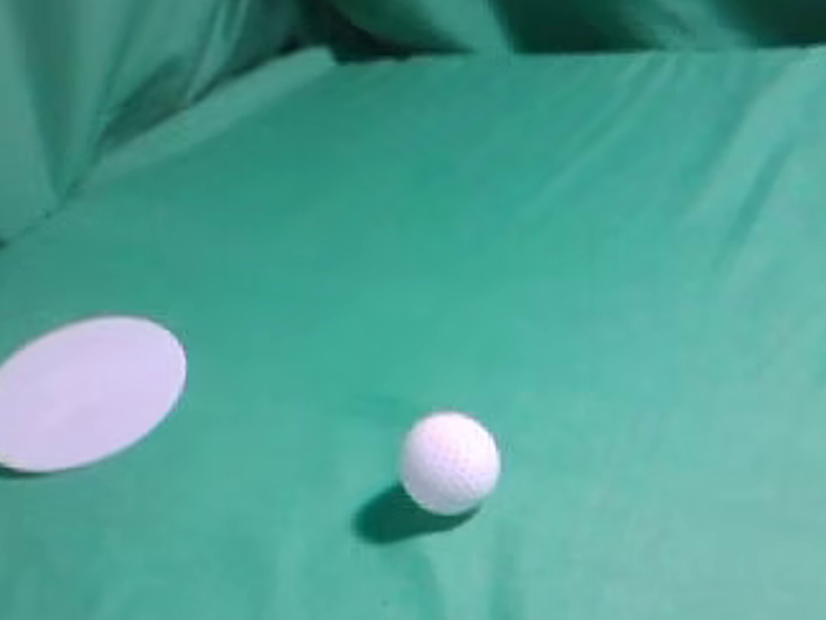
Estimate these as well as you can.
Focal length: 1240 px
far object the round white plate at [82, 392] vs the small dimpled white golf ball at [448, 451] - The round white plate.
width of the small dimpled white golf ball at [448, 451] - 0.039 m.
